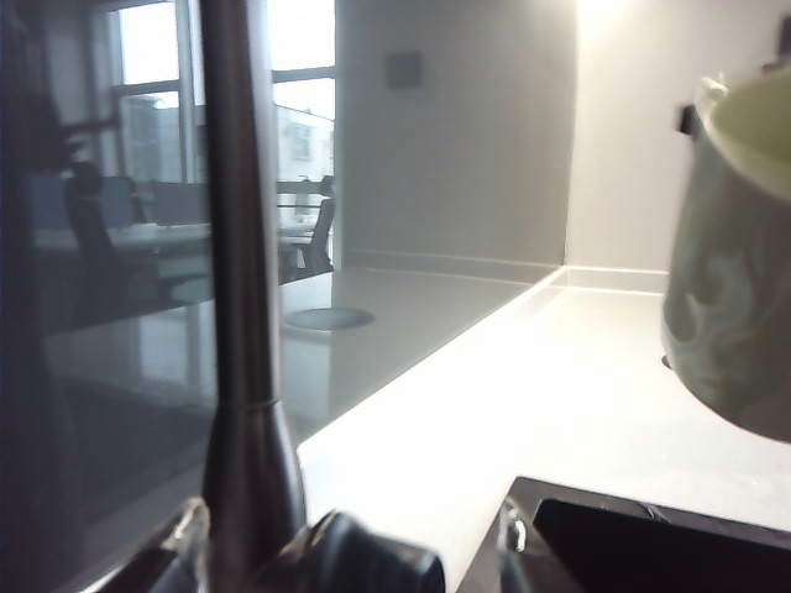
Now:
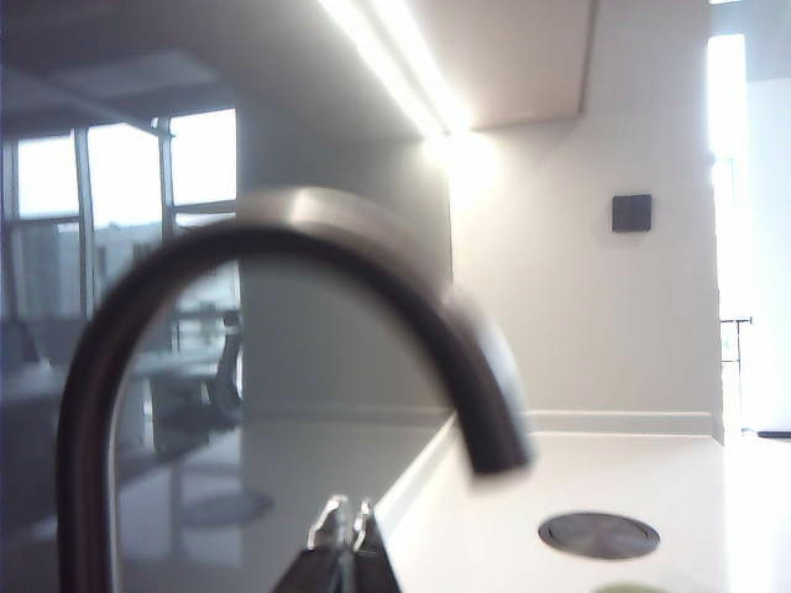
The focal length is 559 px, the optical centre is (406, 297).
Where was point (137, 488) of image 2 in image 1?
hidden
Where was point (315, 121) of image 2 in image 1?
out of view
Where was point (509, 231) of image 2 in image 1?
[647, 61]
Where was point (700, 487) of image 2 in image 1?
out of view
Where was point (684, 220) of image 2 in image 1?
out of view
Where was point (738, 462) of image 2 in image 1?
out of view
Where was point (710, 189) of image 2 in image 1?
out of view
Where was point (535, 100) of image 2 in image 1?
out of view
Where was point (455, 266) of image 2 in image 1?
[577, 104]
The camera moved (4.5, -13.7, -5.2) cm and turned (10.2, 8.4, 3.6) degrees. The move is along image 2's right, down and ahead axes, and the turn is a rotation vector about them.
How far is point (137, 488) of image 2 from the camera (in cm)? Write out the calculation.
In image 1: hidden, so can't triangulate
Depth ≈ 39.4 cm
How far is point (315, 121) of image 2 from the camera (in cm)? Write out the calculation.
In image 1: out of view, so can't triangulate
Depth ≈ 71.7 cm
